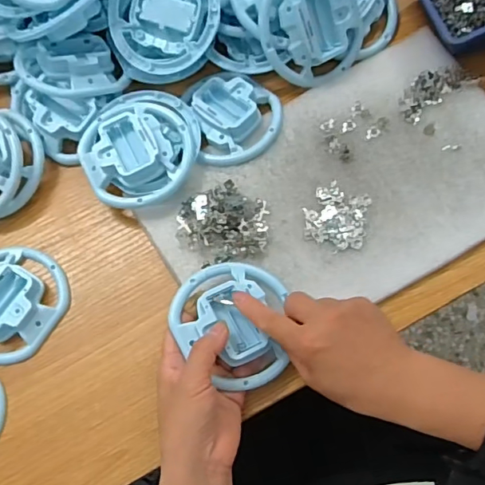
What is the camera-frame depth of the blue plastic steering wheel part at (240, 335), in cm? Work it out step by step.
Edge pixels: (227, 262), (227, 392)
True size parallel to the image plane ≈ 10.4 cm
Size in the image = 392 - 262 = 130 px
Focal length ≈ 500 px
Depth = focal length × true size / size in the image = 500 × 10.4 / 130 = 40.0 cm
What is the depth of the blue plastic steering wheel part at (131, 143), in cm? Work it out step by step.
Edge pixels: (77, 148), (200, 148)
True size parallel to the image plane ≈ 11.0 cm
Size in the image = 200 - 77 = 123 px
Depth = focal length × true size / size in the image = 500 × 11.0 / 123 = 44.7 cm
